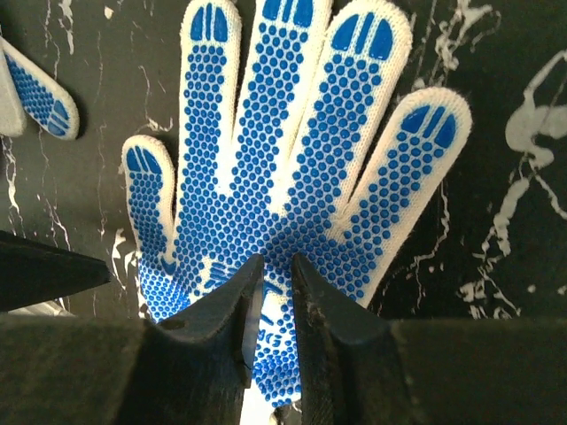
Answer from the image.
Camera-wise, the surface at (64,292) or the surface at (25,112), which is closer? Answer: the surface at (64,292)
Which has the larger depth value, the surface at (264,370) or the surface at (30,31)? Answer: the surface at (30,31)
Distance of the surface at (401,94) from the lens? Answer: ~11.9 cm
